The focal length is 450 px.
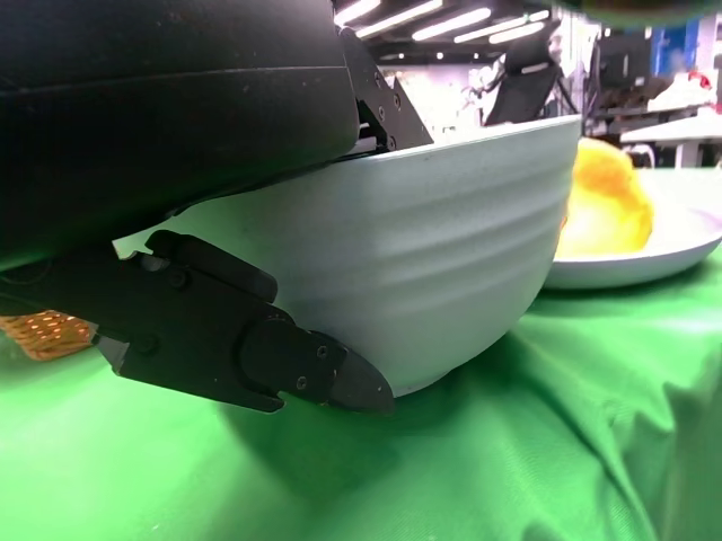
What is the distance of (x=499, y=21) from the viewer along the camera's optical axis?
196.11 inches

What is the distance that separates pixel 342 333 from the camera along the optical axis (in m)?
0.141

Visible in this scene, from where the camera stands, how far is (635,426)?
0.153m

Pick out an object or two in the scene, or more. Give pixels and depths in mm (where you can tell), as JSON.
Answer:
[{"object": "pale bowl", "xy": [440, 259], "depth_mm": 127}, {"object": "white plate", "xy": [665, 241]}, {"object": "green worktop", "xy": [543, 451], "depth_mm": 149}]

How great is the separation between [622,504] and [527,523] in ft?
0.099

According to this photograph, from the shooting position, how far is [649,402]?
0.532ft

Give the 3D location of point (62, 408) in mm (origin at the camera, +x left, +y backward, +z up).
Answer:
(151, -217, -68)

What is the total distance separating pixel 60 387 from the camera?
0.779 ft

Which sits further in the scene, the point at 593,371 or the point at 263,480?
the point at 593,371

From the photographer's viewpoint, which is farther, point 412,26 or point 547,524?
point 412,26

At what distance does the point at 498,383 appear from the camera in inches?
7.34

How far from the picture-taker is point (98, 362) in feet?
0.853

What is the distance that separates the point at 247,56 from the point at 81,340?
0.266 meters

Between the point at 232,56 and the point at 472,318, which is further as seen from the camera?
the point at 472,318

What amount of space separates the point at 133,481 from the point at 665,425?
0.192 m

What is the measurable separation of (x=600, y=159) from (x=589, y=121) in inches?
100.82

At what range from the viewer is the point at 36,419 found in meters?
0.211

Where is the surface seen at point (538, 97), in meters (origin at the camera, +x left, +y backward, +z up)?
(-0.704, -1.823, 0.718)
